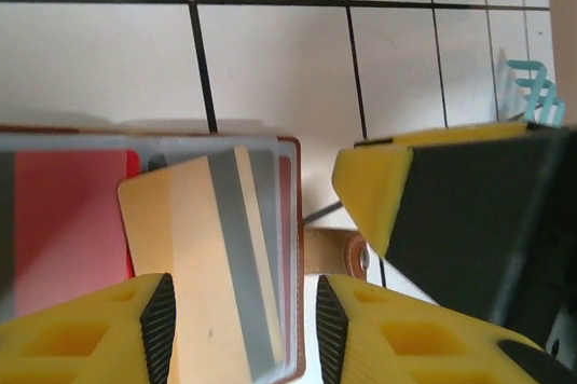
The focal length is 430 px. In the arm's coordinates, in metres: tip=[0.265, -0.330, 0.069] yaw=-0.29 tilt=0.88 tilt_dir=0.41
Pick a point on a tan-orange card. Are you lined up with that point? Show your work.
Tan-orange card: at (210, 255)
Spot straight below the gripper: (141, 259)
Gap right in the picture ~ 0.026 m
Gap up in the picture ~ -0.002 m
Picture right, in the arm's axes = (cos(yaw), sin(yaw)) = (cos(-0.29), sin(-0.29)) = (0.958, -0.286)
Picture up, in the arm's axes = (-sin(yaw), cos(yaw)) = (0.286, 0.958)
Move = gap right * picture right + gap up * picture up = 0.026 * (0.958, -0.286) + (-0.002) * (0.286, 0.958) = (0.024, -0.009) m
New position = tip + move = (0.265, -0.330) + (0.024, -0.009) = (0.289, -0.339) m
Length of the move = sqrt(0.024**2 + (-0.009)**2) = 0.026 m
Lined up (within 0.02 m)? 0.026 >= 0.02, so no
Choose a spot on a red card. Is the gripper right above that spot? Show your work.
Red card: at (27, 234)
Spot straight below the gripper: (141, 259)
Gap right in the picture ~ -0.031 m
Gap up in the picture ~ 0.010 m
Picture right, in the arm's axes = (cos(yaw), sin(yaw)) = (cos(-0.29), sin(-0.29)) = (0.958, -0.286)
Picture up, in the arm's axes = (-sin(yaw), cos(yaw)) = (0.286, 0.958)
Move = gap right * picture right + gap up * picture up = -0.031 * (0.958, -0.286) + 0.010 * (0.286, 0.958) = (-0.027, 0.018) m
New position = tip + move = (0.265, -0.330) + (-0.027, 0.018) = (0.238, -0.312) m
Length of the move = sqrt((-0.027)**2 + 0.018**2) = 0.032 m
Lined up (within 0.02 m)? 0.032 >= 0.02, so no
